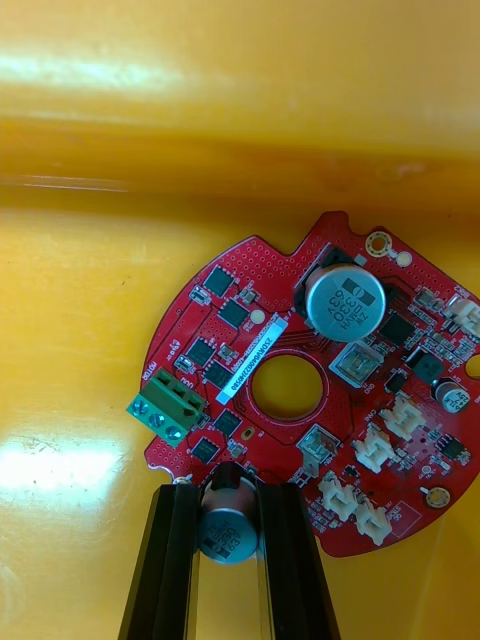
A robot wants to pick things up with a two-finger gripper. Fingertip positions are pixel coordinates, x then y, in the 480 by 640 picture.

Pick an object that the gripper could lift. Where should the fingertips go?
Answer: [[134, 443], [212, 354]]

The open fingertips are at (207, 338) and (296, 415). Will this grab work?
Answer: No

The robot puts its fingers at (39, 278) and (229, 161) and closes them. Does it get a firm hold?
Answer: No

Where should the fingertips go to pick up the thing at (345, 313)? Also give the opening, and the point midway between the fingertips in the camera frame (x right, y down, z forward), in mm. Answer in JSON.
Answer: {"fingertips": [[288, 360], [390, 232]], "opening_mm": 40, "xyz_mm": [26, -3, 97]}

